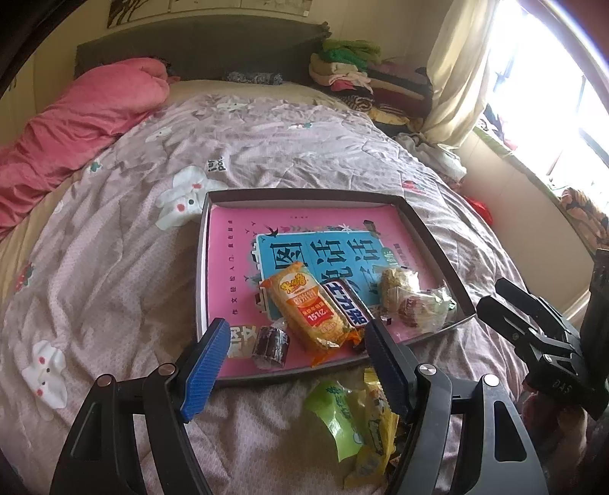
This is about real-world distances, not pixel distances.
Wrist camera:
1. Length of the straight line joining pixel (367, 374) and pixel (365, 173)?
16.6 inches
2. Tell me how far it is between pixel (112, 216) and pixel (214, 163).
7.5 inches
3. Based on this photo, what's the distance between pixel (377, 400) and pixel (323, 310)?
3.6 inches
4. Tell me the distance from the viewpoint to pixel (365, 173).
18.4 inches
